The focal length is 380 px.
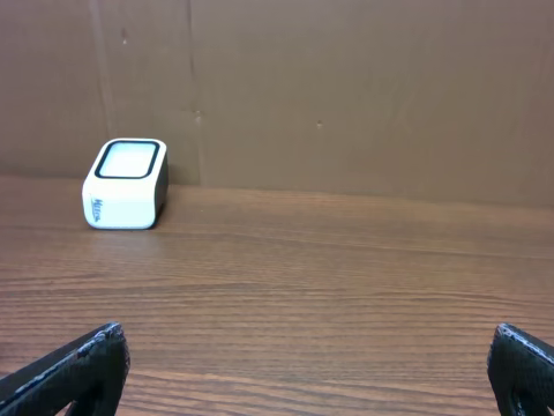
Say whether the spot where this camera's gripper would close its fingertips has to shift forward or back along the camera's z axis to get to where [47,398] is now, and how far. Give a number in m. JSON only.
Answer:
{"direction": "back", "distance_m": 0.024}

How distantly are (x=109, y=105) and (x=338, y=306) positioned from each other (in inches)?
19.09

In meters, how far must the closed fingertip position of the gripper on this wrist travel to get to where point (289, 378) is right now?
0.235

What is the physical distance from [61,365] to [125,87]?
0.604m

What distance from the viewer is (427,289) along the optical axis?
413 millimetres

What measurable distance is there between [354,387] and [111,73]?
560mm

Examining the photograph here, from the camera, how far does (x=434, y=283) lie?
1.385ft

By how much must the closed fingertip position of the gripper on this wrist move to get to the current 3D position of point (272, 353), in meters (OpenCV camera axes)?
(-0.010, 0.092, 0.234)

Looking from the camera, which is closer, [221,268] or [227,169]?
[221,268]

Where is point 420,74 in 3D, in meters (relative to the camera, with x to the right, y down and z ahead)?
(0.220, -0.204, 0.554)

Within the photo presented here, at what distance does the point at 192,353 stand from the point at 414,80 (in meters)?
0.486

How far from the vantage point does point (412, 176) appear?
0.624m

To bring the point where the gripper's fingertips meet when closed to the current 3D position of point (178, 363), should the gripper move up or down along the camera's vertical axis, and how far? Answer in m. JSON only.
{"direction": "down", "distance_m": 0.095}

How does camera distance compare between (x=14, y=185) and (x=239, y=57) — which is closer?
(x=239, y=57)

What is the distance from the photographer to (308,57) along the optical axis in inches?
22.00

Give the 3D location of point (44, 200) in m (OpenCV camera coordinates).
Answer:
(-0.348, -0.011, 0.588)

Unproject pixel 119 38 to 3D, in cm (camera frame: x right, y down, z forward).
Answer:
(-23.3, -25.2, 57.2)

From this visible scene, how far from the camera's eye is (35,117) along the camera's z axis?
638mm

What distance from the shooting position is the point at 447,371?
312mm

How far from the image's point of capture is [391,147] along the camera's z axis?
0.606 m

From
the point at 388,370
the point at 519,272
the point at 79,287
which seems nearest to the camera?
the point at 388,370

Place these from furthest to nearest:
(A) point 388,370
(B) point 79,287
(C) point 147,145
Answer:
(C) point 147,145
(B) point 79,287
(A) point 388,370

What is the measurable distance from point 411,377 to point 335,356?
0.066m

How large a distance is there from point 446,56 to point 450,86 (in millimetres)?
45

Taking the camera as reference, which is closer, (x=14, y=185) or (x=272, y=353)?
(x=272, y=353)

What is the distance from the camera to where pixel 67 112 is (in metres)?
0.629

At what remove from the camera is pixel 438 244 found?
0.500 metres
